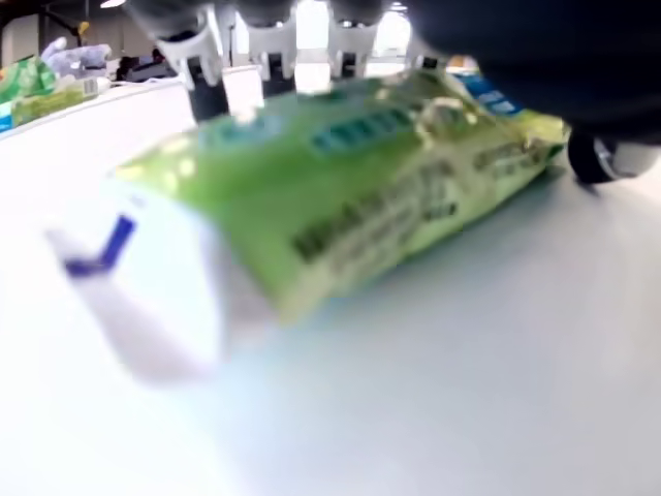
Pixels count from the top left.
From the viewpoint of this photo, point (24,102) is 0.352 m away.
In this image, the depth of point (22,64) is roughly 0.400 m.
